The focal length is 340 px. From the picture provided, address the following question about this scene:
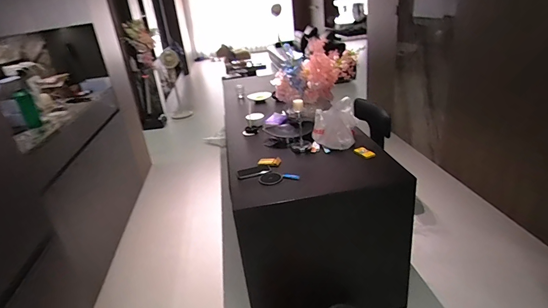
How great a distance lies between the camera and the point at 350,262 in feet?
5.367

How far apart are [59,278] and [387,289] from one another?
4.662 feet

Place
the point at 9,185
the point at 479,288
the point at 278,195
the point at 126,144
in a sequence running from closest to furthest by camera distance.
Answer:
1. the point at 9,185
2. the point at 278,195
3. the point at 479,288
4. the point at 126,144

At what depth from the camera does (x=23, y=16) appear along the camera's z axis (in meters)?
2.000

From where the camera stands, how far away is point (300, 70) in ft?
5.743

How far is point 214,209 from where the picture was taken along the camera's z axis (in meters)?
2.416

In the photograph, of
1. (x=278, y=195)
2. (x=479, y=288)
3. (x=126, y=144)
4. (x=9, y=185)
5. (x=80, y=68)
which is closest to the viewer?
(x=9, y=185)

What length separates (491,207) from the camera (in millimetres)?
2194

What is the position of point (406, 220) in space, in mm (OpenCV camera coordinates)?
(598, 299, 1538)

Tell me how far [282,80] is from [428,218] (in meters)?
1.255

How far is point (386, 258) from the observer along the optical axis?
63.11 inches

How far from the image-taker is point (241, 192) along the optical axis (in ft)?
4.851

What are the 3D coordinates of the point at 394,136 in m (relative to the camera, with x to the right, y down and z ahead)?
(0.983, -0.140, 2.788)

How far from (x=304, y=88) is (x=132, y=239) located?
4.888 feet

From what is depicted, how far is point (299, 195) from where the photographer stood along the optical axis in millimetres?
1477

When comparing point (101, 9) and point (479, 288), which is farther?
point (101, 9)

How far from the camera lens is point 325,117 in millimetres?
1621

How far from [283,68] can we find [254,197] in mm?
714

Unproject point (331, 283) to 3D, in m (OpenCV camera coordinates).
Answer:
(0.275, 0.623, 1.643)

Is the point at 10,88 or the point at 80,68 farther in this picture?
the point at 80,68

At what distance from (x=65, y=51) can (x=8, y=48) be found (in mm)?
308

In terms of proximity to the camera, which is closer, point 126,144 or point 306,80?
point 306,80

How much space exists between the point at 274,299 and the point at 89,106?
1534 millimetres
